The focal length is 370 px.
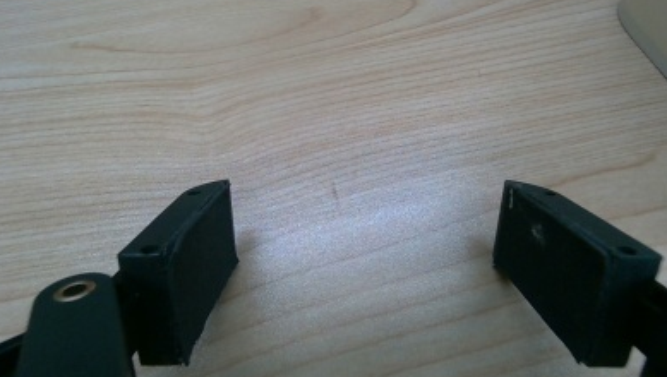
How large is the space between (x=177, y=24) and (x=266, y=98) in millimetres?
56

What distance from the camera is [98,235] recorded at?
0.11 m

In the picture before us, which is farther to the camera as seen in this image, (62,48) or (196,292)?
(62,48)

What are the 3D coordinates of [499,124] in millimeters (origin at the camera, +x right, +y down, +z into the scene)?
(56, -22, 126)

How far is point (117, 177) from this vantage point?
11.5cm

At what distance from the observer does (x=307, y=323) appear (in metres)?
0.10

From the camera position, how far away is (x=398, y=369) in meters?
0.09

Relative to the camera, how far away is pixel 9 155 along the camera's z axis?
0.389 feet

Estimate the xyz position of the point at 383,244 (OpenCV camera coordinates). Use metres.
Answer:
(0.014, 0.016, 0.106)

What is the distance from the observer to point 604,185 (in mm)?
115

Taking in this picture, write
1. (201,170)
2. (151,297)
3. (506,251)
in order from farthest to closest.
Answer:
(201,170)
(506,251)
(151,297)

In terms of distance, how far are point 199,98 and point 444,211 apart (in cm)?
9.1

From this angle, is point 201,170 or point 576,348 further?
point 201,170

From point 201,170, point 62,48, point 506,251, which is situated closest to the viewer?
point 506,251

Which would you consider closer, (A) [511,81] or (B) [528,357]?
(B) [528,357]

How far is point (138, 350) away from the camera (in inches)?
2.64

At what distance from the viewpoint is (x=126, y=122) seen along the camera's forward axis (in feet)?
0.41

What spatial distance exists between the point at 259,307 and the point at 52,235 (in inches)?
2.56

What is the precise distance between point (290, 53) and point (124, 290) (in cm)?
10.6

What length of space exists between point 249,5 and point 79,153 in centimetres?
8.9

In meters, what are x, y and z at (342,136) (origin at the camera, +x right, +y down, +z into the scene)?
(0.003, -0.017, 0.123)

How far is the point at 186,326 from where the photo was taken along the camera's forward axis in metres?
0.07
